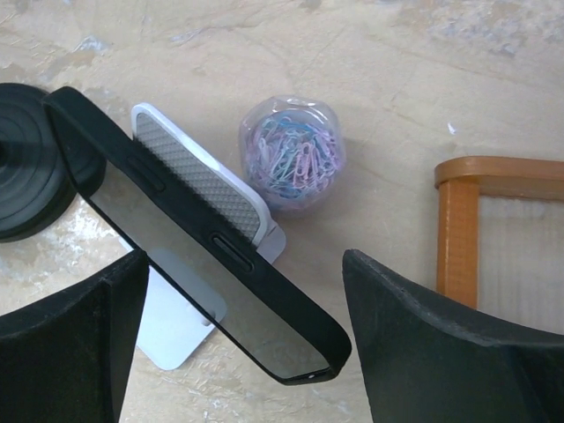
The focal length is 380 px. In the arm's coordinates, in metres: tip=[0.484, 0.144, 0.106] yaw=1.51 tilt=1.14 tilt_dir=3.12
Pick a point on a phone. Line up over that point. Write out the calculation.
Phone: at (204, 256)
Going straight down, the gripper lands at: (245, 256)
Offset right in the picture ≈ -0.012 m
Offset up in the picture ≈ -0.002 m
Picture right, in the arm's axes = (cos(yaw), sin(yaw)) = (cos(1.51), sin(1.51)) = (0.061, 0.998)
Picture up, in the arm's axes = (-sin(yaw), cos(yaw)) = (-0.998, 0.061)
Move = offset right · picture right + offset up · picture up = -0.012 · (0.061, 0.998) + (-0.002) · (-0.998, 0.061) = (0.001, -0.012) m
Goal = tip + move = (0.484, 0.144) + (0.001, -0.012) = (0.485, 0.132) m
Distance to move = √(0.001² + (-0.012)²) = 0.012 m
Lined up already (within 0.02 m)? 0.012 < 0.02, so yes
